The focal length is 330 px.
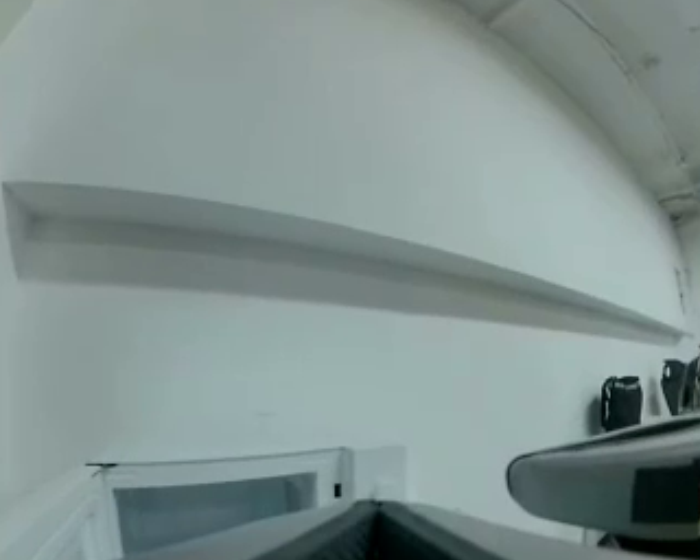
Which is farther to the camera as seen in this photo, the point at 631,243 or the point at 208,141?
the point at 631,243

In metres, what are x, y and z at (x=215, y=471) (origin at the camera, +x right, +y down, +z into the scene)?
(-0.178, 0.238, 0.365)

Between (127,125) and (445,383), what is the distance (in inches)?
42.11

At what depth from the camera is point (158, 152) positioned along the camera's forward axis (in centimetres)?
63.8

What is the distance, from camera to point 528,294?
131.4 cm

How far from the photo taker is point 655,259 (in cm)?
223.2

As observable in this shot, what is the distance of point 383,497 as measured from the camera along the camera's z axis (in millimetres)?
418

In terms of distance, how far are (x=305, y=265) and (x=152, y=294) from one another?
379 mm

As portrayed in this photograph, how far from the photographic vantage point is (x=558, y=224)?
1.331m

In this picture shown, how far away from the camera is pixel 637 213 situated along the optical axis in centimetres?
223.4

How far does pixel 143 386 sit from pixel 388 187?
761 mm

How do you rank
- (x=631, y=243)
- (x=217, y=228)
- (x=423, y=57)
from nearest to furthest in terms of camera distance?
(x=217, y=228), (x=423, y=57), (x=631, y=243)

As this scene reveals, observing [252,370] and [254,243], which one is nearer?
[252,370]

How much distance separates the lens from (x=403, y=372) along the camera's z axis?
3.019 feet

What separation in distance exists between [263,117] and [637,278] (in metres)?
2.412

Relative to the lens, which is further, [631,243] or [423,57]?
[631,243]

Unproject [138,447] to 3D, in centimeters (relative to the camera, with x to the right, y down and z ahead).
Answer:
(-45.2, 33.0, 57.8)

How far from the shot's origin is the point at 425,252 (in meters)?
0.935

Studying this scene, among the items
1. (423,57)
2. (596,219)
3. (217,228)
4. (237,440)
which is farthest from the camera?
(596,219)

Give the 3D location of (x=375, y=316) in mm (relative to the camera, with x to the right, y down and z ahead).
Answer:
(71, 102, 934)

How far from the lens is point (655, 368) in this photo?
2.064 meters

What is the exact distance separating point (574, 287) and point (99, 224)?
65.03 inches

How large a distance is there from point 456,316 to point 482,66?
1.255 m
